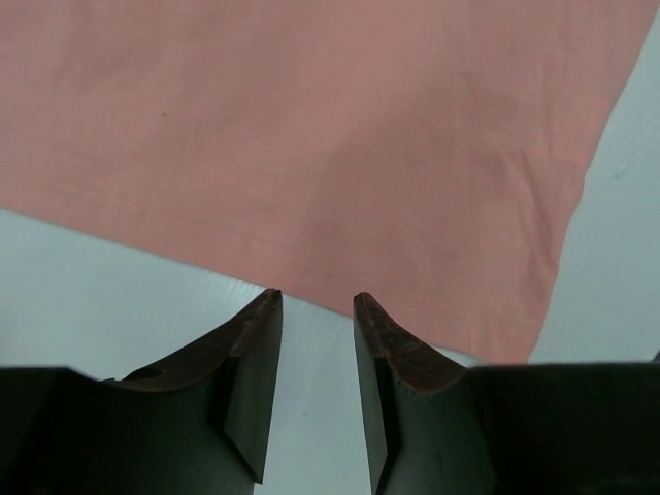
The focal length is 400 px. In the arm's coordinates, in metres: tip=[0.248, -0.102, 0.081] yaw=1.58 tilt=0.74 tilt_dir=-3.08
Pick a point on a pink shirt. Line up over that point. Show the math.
Pink shirt: pixel (309, 135)
Going straight down, the gripper lands at: (329, 263)
Offset right in the image ≈ -0.008 m
Offset up in the image ≈ 0.067 m
Image right, in the arm's axes = (cos(yaw), sin(yaw)) = (cos(1.58), sin(1.58)) = (-0.009, 1.000)
Image up, in the arm's axes = (-sin(yaw), cos(yaw)) = (-1.000, -0.009)
Move = offset right × image right + offset up × image up = -0.008 × (-0.009, 1.000) + 0.067 × (-1.000, -0.009) = (-0.067, -0.009) m
Goal = tip + move = (0.248, -0.102) + (-0.067, -0.009) = (0.181, -0.111) m
Distance to move = √((-0.067)² + (-0.009)²) = 0.068 m
Lined up to begin with (within 0.02 m)? 0.068 ≥ 0.02, so no
